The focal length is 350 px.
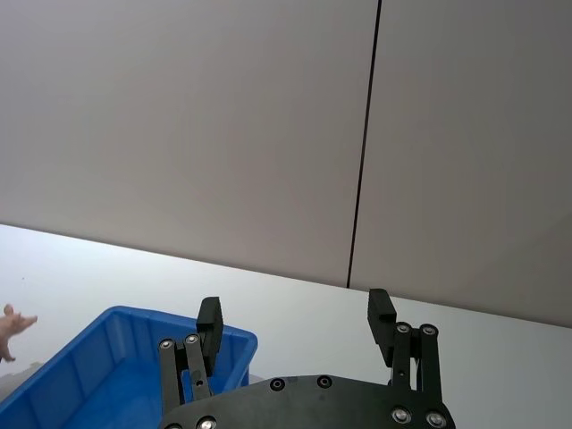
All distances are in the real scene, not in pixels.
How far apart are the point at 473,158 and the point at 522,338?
9.80 inches

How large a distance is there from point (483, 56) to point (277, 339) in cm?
42.3

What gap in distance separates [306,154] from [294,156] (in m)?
0.018

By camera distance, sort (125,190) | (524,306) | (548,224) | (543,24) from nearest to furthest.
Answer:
(543,24) < (548,224) < (524,306) < (125,190)

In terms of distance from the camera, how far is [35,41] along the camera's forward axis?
1.849ft

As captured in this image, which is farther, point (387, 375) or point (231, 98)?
point (231, 98)

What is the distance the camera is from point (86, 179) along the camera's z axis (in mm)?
644

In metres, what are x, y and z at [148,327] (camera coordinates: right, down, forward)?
(-0.150, 0.125, 0.389)

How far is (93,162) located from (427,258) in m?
0.583

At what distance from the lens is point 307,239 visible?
1.840 feet

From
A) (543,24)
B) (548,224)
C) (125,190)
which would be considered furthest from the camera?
(125,190)

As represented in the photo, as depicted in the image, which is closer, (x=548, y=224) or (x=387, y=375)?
(x=387, y=375)

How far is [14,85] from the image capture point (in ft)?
1.995

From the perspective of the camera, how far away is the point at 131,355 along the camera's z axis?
0.409 meters

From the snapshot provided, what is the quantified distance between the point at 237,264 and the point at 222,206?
0.365 feet

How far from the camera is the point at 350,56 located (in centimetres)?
44.4

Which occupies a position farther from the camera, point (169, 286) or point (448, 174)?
point (169, 286)

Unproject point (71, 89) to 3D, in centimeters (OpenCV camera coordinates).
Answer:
(-35.3, -20.8, 57.9)

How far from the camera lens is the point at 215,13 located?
1.543 feet

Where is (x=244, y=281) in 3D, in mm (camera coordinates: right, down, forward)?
(-65, 109, 573)

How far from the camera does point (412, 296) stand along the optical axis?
1.786ft

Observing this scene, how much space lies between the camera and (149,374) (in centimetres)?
39.5

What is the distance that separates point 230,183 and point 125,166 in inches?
7.77
